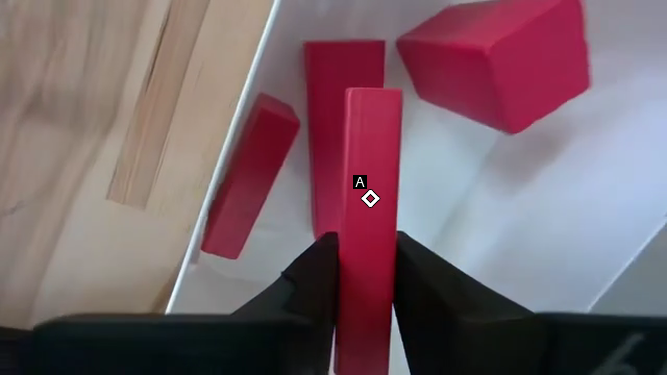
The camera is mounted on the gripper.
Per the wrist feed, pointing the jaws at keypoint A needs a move up.
